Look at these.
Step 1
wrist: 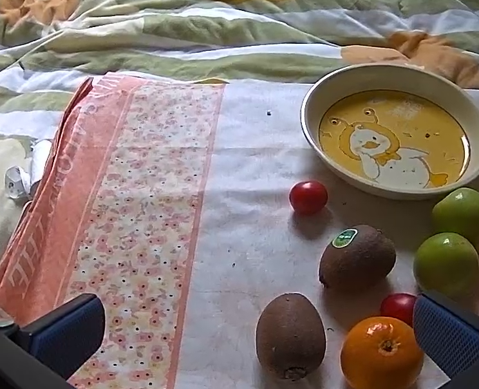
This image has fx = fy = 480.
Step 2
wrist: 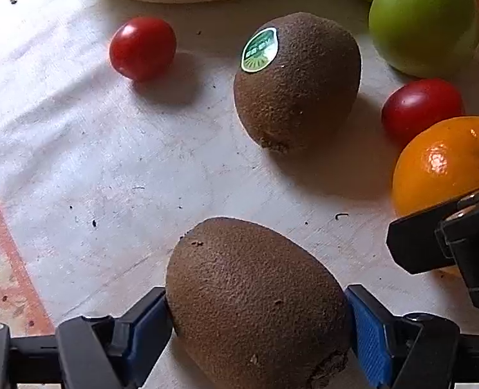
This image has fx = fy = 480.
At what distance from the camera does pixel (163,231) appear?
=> 18.8 cm
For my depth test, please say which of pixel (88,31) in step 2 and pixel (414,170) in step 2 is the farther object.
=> pixel (88,31) in step 2
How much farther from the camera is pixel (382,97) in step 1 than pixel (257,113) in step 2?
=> 34.5 cm
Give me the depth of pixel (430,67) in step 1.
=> 84.5 cm
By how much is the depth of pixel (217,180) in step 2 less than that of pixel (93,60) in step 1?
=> 78.1 cm
